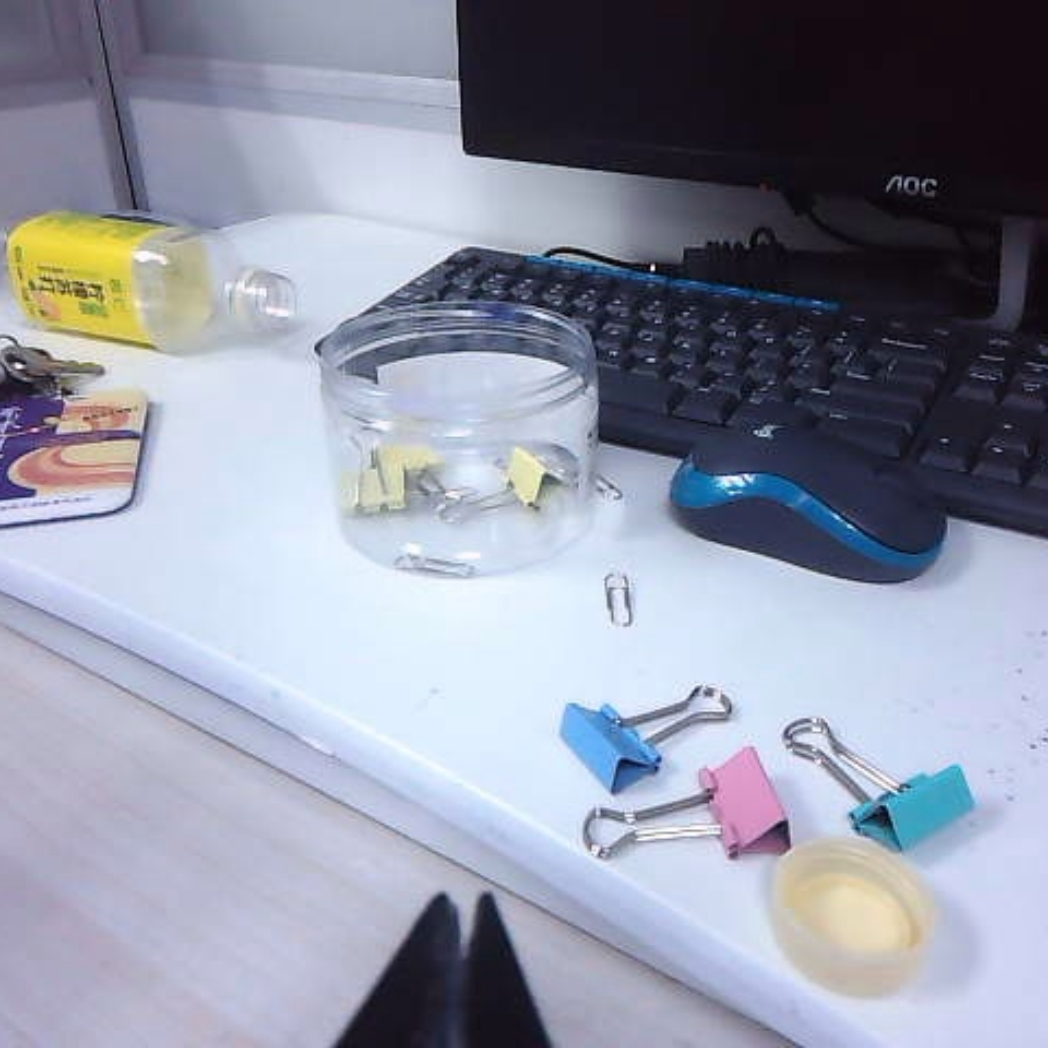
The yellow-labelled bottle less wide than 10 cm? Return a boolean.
True
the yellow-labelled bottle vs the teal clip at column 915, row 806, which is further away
The yellow-labelled bottle.
